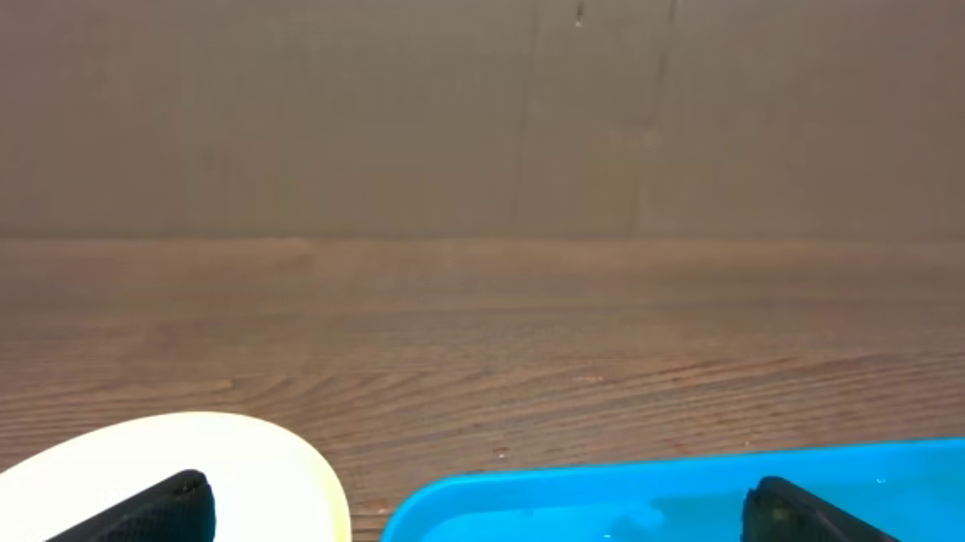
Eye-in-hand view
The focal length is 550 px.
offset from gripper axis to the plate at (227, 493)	Left: 12.9 cm; down: 13.7 cm
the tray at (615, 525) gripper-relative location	Right: 7.2 cm; down: 16.2 cm; forward: 14.1 cm
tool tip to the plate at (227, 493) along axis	13.8 cm
